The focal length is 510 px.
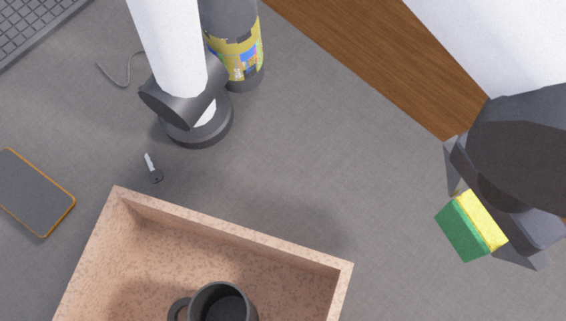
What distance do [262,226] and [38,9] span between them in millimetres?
510

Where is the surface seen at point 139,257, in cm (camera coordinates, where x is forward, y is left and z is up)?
(70.0, 19.8, -13.3)

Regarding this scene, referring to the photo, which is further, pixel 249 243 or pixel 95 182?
pixel 95 182

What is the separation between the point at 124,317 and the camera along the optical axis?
2.210 ft

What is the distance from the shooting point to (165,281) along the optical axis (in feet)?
2.26

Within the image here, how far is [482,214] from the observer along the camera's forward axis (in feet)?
1.59

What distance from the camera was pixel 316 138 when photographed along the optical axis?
2.475 ft

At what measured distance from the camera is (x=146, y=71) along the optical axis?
0.80m

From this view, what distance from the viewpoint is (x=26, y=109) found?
30.79 inches

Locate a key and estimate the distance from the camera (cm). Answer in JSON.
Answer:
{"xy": [153, 172], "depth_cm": 73.9}

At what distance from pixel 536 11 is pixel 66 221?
676 mm

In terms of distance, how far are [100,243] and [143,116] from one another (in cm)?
24.2

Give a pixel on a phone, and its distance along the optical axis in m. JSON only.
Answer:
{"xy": [32, 194], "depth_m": 0.728}

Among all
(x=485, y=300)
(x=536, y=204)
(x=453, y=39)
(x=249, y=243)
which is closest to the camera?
(x=453, y=39)

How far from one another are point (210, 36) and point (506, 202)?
1.402ft

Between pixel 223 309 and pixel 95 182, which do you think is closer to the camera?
pixel 223 309

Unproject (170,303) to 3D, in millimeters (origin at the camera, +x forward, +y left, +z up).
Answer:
(678, 150, -191)

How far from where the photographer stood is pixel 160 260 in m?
0.70

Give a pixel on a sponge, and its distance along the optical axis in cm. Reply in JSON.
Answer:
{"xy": [469, 227], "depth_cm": 48.2}

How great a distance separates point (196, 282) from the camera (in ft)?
2.25
